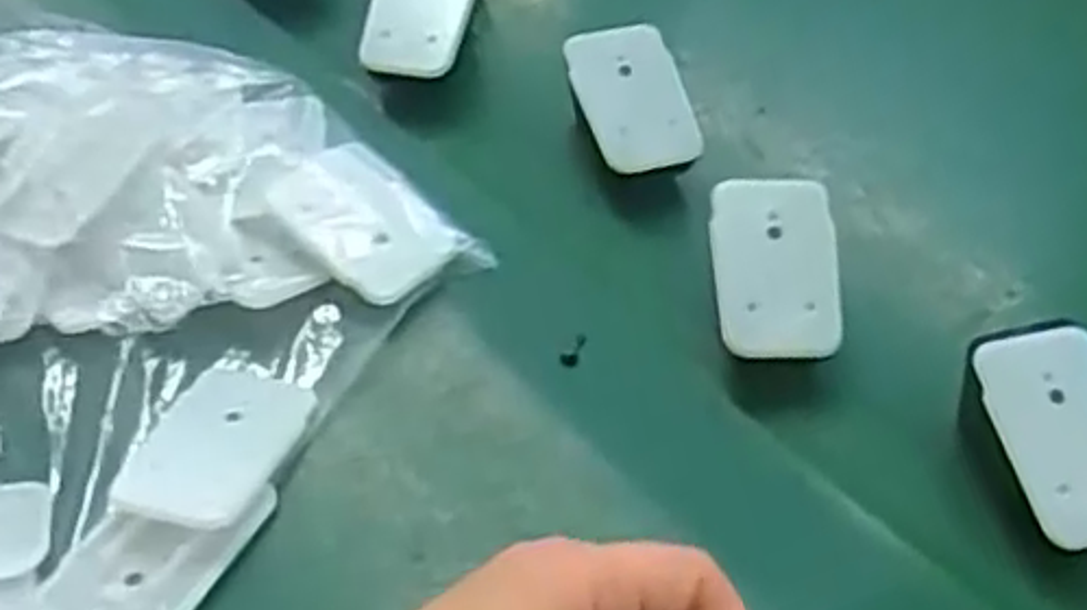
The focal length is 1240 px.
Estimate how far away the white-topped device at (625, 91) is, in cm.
51.2
